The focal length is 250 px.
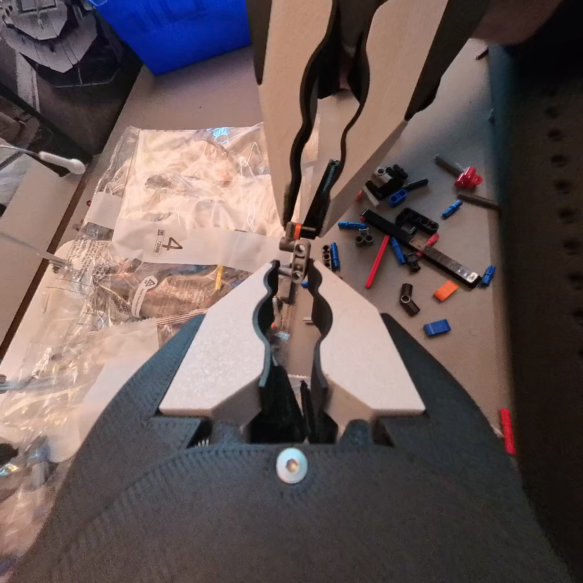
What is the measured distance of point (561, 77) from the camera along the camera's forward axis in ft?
0.61

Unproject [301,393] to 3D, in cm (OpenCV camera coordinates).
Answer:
(0.8, 7.6, 19.1)

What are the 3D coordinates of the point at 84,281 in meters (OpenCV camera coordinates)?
(-0.220, -0.011, 0.274)

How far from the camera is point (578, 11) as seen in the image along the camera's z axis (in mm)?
161

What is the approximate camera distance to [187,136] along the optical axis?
27.2 centimetres

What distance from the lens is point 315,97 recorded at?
0.14 metres

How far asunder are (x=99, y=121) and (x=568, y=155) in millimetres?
557

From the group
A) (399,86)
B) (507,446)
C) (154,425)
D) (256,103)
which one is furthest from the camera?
(256,103)

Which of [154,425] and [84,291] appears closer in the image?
[154,425]

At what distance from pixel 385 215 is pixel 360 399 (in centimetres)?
19.1

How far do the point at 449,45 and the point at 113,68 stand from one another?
1.733 ft

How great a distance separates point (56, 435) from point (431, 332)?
34.4 cm

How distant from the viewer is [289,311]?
0.704ft

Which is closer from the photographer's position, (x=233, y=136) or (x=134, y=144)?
(x=233, y=136)

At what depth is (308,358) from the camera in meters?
0.20

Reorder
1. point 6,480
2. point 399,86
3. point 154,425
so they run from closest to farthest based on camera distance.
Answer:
1. point 154,425
2. point 399,86
3. point 6,480

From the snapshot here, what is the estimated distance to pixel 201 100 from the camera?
356 mm

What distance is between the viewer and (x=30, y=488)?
0.714ft

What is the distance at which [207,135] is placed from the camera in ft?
0.88

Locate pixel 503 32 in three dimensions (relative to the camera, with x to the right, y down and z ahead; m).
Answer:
(0.149, -0.181, 0.174)

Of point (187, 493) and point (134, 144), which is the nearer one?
point (187, 493)

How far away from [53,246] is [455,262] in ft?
1.58

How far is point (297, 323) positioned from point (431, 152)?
19.3cm
